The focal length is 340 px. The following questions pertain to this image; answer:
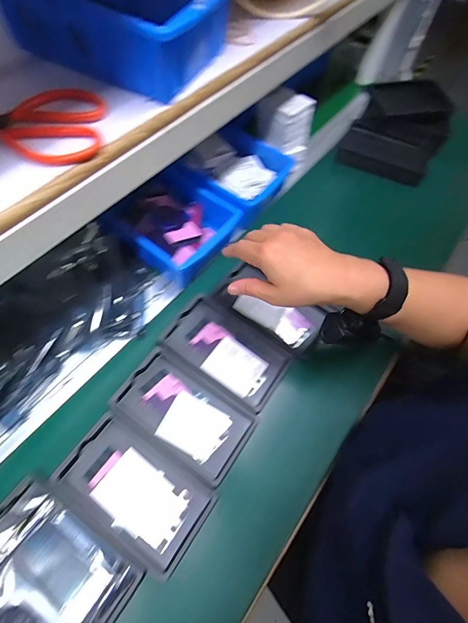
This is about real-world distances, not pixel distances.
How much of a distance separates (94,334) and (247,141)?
399 millimetres

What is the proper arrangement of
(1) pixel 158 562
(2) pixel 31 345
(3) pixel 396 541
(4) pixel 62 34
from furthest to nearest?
(2) pixel 31 345 > (1) pixel 158 562 > (4) pixel 62 34 > (3) pixel 396 541

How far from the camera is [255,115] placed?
1.800 ft

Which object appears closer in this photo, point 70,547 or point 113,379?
point 70,547

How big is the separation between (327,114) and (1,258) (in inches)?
26.86

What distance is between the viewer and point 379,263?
0.359 metres

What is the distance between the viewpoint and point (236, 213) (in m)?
0.488

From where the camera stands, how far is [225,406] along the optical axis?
0.417 meters

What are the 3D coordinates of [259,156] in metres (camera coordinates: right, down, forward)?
(0.044, -0.264, 0.576)

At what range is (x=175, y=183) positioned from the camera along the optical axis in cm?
50.3

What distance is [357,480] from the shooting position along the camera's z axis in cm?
31.7

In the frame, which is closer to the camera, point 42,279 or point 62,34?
point 62,34

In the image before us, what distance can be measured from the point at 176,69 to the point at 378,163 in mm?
448

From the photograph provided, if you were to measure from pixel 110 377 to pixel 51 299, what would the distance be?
0.766ft

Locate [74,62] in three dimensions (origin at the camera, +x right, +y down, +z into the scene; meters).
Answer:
(-0.150, -0.234, 0.318)

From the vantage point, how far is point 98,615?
32.1 centimetres

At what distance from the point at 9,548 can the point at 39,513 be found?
0.036 meters

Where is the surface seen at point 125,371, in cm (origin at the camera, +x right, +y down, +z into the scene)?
(-20.4, 11.2, 63.3)

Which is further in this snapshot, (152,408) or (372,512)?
(152,408)

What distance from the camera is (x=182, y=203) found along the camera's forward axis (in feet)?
1.680

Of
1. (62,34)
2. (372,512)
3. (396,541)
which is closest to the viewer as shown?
(396,541)

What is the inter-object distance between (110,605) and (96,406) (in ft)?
1.069

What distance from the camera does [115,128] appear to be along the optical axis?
352 millimetres
